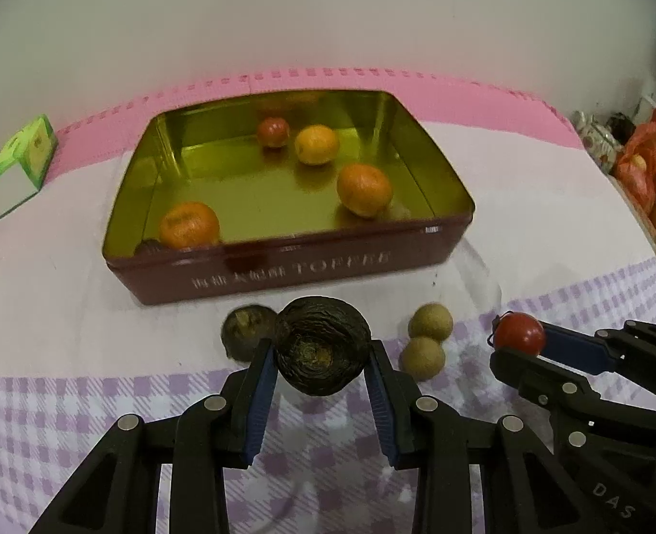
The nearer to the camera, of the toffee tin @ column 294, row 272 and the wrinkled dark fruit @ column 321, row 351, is the wrinkled dark fruit.
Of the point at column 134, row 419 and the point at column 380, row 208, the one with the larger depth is the point at column 380, row 208.
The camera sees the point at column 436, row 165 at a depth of 208 mm.
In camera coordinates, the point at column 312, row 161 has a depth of 236 mm.
